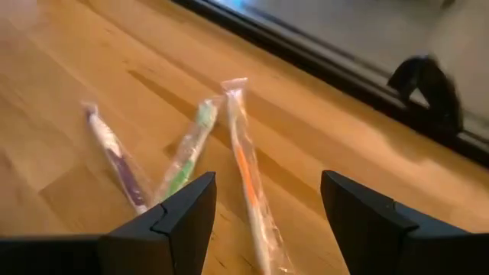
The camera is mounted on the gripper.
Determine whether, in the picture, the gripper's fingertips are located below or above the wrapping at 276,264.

Above

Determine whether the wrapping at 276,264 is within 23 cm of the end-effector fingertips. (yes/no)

Yes

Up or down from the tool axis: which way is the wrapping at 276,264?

Down

